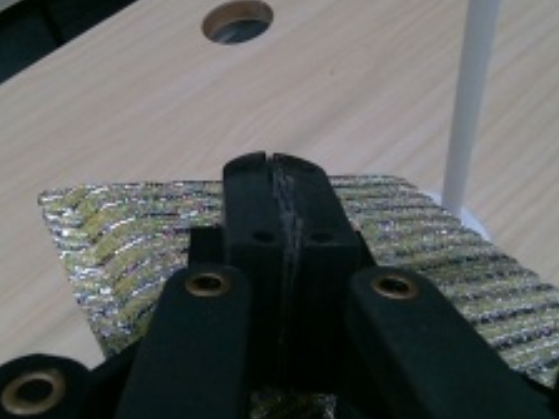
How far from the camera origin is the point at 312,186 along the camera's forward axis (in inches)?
4.22

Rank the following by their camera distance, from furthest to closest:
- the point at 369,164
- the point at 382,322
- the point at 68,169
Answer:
the point at 68,169 > the point at 369,164 > the point at 382,322

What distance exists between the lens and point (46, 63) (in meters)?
0.358

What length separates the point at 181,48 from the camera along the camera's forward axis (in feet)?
1.139

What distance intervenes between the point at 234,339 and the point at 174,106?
271 millimetres

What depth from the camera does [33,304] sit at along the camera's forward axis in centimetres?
25.3

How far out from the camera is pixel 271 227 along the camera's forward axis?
0.090 meters

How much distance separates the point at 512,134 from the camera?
0.275 metres

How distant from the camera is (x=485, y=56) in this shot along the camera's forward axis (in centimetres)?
15.9

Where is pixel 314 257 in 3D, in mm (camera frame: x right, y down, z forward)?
(5, 7, 84)

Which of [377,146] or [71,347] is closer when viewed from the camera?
[71,347]

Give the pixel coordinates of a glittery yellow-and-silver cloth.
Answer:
(106,237)

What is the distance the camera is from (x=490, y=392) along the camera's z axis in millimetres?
59

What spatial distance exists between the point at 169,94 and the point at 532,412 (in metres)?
0.296

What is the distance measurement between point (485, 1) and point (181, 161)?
0.603ft

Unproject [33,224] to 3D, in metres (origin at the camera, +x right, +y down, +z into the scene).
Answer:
(-0.131, 0.008, 0.280)

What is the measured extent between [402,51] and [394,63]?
12 mm

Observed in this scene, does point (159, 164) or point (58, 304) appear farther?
point (159, 164)
